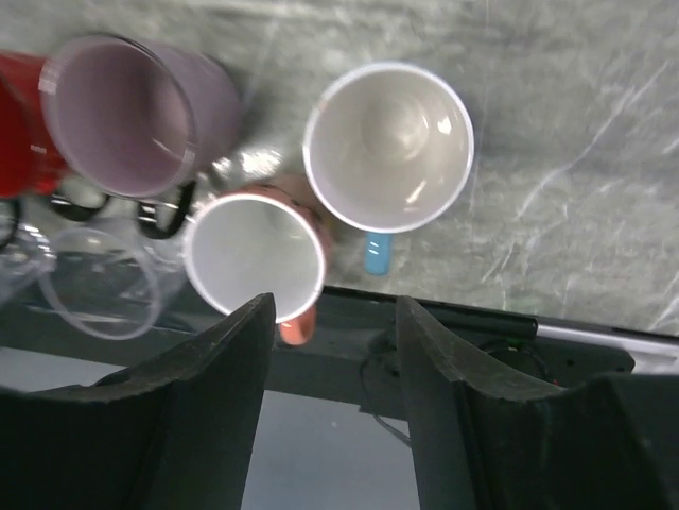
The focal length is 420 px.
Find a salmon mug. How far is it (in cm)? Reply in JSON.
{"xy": [260, 239], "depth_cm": 27.5}
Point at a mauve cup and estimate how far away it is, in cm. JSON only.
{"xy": [142, 114], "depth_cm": 29.7}
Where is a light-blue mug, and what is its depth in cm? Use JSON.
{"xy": [387, 148], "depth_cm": 30.3}
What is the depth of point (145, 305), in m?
0.301
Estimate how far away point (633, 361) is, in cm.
33.9
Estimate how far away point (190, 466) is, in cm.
7.4
